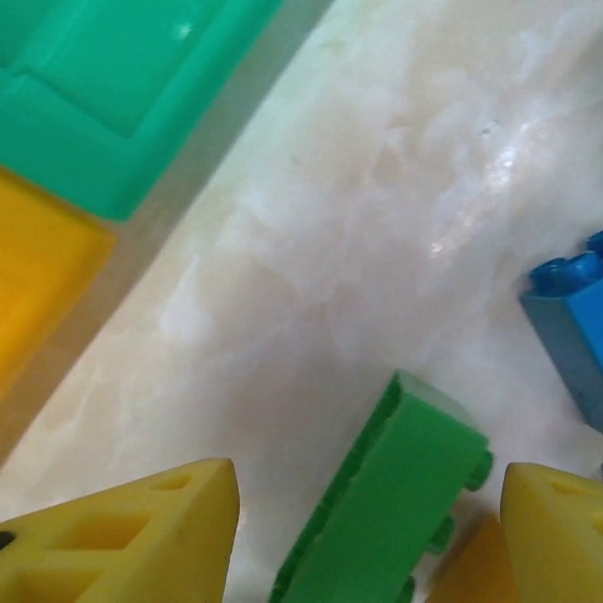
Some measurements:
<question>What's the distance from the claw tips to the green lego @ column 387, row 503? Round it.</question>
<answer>roughly 1 cm</answer>
